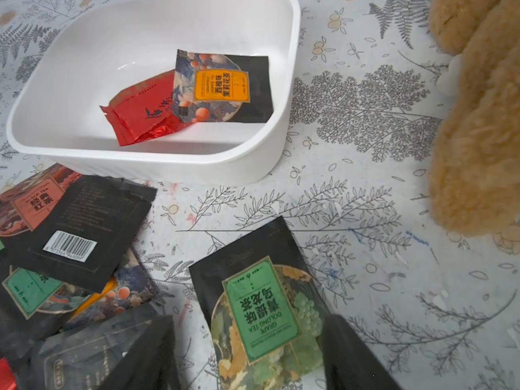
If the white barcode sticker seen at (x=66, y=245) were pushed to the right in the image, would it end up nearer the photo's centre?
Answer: yes
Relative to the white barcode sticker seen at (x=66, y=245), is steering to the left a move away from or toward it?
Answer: toward
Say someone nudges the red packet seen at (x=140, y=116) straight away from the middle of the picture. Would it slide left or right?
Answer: left
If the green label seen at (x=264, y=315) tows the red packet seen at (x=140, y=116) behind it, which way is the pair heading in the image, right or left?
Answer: right
